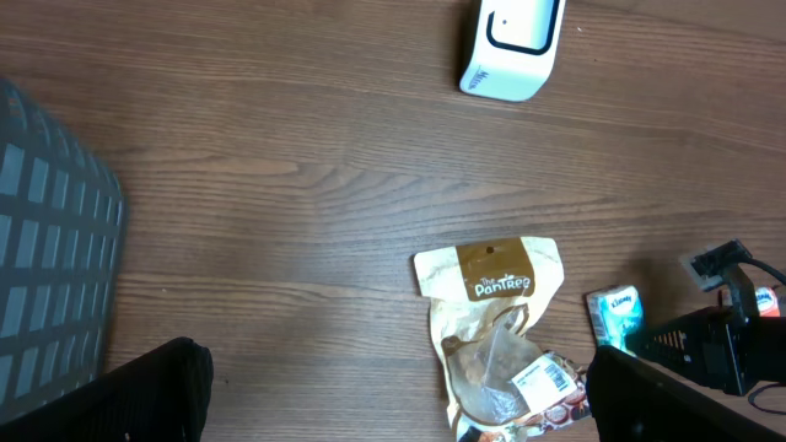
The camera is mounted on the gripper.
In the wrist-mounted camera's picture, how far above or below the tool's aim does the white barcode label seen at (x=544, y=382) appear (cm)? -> down 22.3
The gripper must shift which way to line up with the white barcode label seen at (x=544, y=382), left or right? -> right
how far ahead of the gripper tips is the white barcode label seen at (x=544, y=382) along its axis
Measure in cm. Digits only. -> 19.5
